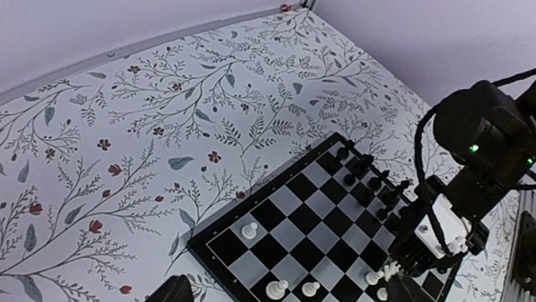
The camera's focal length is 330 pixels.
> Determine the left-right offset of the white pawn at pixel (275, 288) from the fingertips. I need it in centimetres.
Measured sideways from the fingers, the position of the white pawn at pixel (275, 288) is 1.3 centimetres left.
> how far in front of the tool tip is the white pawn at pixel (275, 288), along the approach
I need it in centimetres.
Ignoring sideways offset, the white pawn at pixel (275, 288) is ahead of the fingertips along the approach axis by 13.2 centimetres.
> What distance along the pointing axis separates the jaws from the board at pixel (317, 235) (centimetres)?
The approach depth from the fingertips to the board at pixel (317, 235) is about 21.2 centimetres.
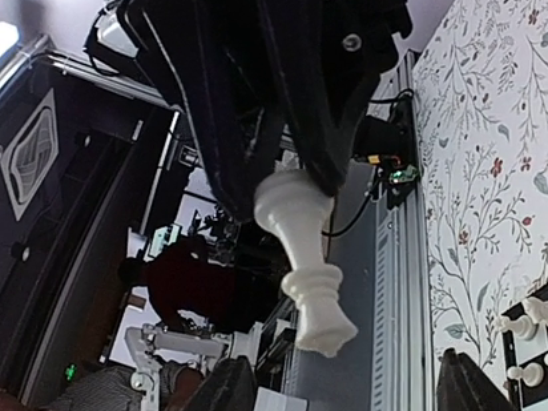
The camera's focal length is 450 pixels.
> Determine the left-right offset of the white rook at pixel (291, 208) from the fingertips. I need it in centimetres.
Measured sideways from the fingers, the position of the white rook at pixel (291, 208) is 1.1 centimetres left.
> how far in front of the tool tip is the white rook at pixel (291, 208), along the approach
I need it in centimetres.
Ignoring sideways offset, the white rook at pixel (291, 208) is ahead of the fingertips along the approach axis by 2.0 centimetres.
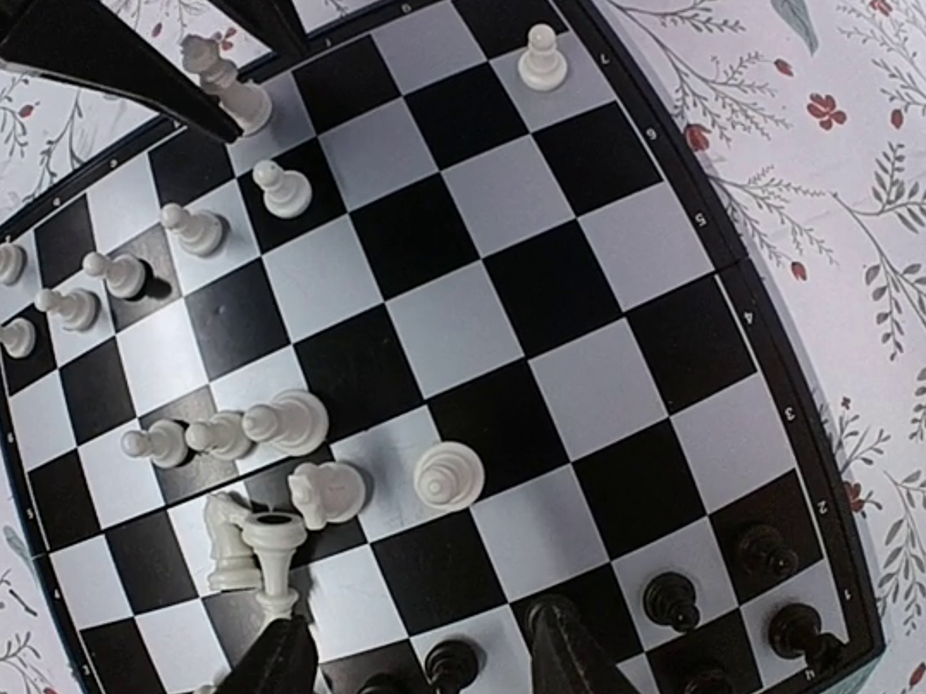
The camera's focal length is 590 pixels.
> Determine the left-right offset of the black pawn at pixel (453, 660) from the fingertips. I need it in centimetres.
Measured sideways from the fingers, the position of the black pawn at pixel (453, 660) is 1.1 centimetres right.
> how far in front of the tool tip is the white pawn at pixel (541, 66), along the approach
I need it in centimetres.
Ignoring sideways offset, the white pawn at pixel (541, 66) is ahead of the fingertips along the approach axis by 12.7 centimetres.
